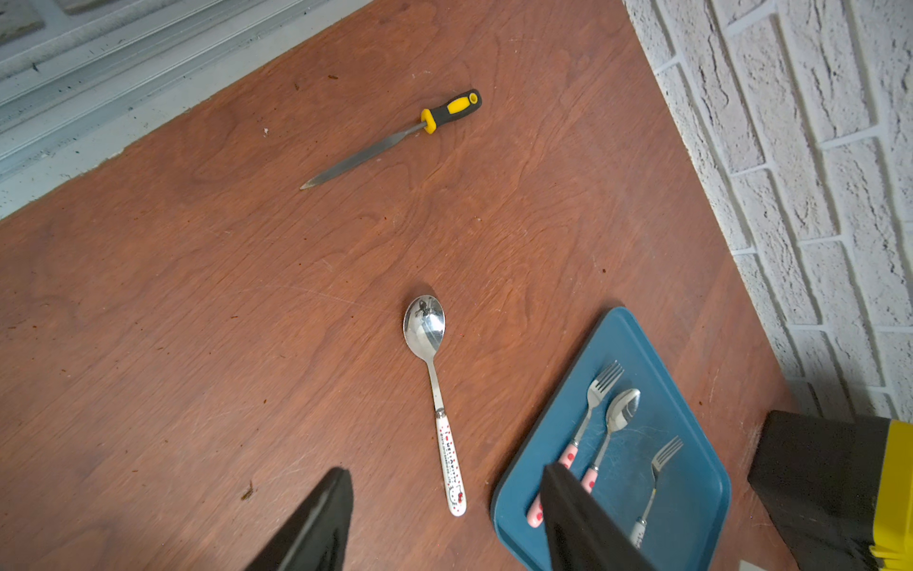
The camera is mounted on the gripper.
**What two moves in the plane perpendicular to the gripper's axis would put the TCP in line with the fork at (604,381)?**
right 17.7 cm; down 16.5 cm

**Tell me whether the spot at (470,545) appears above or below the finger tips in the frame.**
below

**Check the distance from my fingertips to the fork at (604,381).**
32.9 cm

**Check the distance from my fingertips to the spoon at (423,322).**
16.6 cm

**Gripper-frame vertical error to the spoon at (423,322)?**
down 4.9 cm

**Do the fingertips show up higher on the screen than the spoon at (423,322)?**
no

